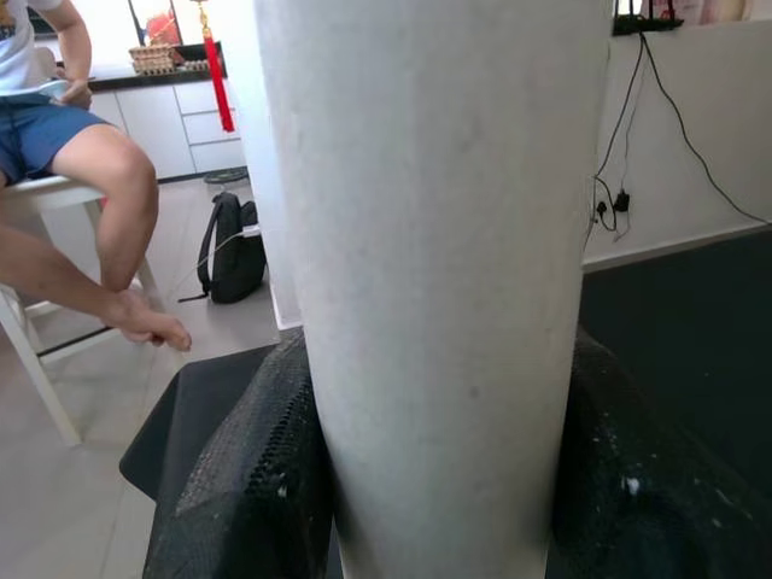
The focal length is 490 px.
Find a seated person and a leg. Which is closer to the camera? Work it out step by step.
Seated person: pixel (86, 157), depth ≈ 95.6 cm
Leg: pixel (446, 241), depth ≈ 5.1 cm
Comparison: 5.1 < 95.6
Closer to the camera: leg
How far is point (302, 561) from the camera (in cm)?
6.2
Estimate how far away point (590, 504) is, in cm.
6.1
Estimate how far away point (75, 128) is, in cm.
97.1
